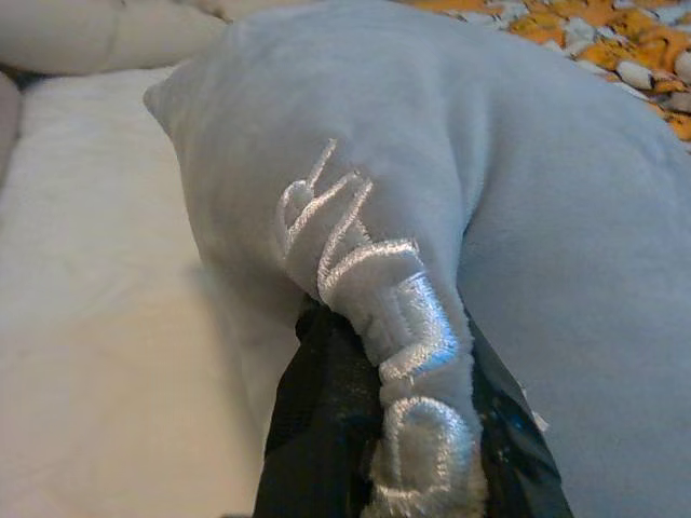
What's the z-distance of the surface at [27, 364] from the camera?
36.4 cm
What's the z-distance of the surface at [376, 192] from the camera?
7.8 cm
What's the z-distance of the surface at [370, 322] from the camera?
6.4 cm
